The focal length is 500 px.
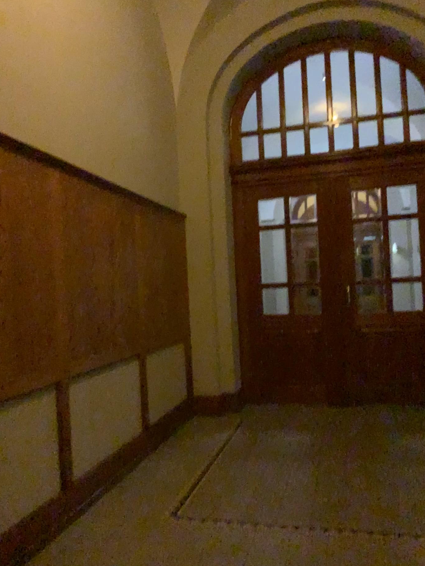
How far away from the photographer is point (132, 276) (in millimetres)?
4150

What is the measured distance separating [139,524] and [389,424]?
283 cm

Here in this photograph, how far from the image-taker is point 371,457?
3.98 meters

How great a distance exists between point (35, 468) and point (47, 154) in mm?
1856

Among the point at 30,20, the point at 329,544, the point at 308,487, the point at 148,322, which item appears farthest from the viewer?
the point at 148,322

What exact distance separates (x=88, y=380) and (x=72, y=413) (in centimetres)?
28

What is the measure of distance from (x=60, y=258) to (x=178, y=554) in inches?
72.1

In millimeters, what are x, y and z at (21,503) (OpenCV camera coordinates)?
(-1031, 1191, 2676)

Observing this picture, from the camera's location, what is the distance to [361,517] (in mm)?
2972

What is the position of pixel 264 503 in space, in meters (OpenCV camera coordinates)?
(0.34, 1.42, 3.21)

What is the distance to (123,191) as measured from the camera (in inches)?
160

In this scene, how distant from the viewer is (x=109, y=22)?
4.13 metres

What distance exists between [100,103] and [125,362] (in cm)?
204

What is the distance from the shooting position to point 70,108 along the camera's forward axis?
3.37 m

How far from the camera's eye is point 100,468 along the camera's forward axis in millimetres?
3514

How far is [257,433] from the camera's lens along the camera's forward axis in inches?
186

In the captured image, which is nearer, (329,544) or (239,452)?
(329,544)

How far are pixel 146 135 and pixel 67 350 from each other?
98.2 inches

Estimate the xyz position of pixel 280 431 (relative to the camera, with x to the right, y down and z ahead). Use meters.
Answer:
(0.65, 1.43, 4.77)

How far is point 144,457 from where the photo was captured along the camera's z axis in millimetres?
4174

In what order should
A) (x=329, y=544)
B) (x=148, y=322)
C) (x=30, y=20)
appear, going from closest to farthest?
1. (x=329, y=544)
2. (x=30, y=20)
3. (x=148, y=322)

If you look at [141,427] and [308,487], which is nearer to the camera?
[308,487]
